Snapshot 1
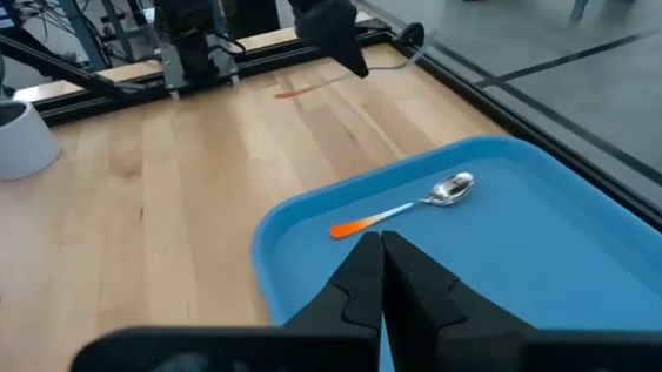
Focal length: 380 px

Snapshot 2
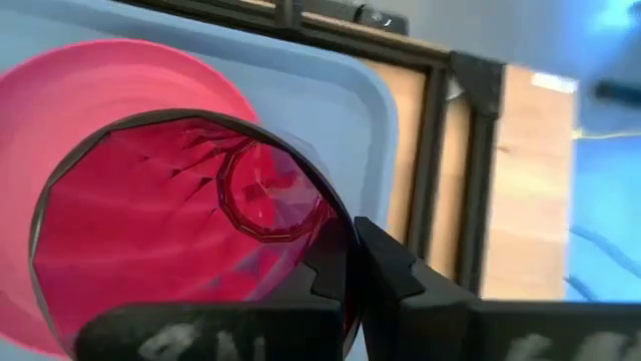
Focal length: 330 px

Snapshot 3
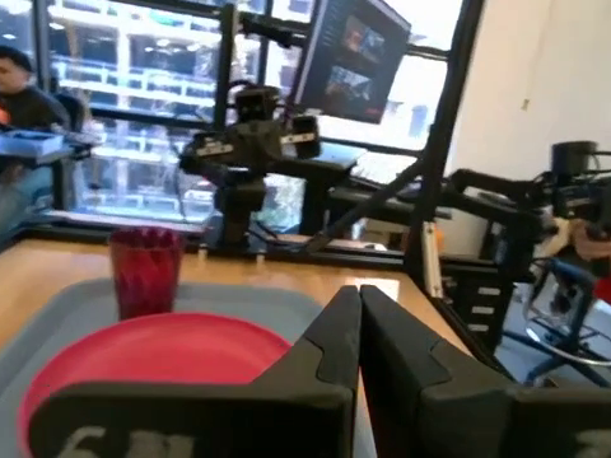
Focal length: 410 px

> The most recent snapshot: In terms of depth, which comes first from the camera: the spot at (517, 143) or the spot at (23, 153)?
spot at (23, 153)
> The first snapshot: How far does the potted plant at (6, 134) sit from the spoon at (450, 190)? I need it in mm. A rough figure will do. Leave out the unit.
573
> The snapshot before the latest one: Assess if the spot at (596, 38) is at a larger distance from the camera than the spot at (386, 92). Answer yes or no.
Yes
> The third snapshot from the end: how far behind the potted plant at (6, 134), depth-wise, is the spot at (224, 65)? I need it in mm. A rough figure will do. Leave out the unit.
189
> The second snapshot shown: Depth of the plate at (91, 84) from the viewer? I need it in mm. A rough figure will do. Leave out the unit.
282
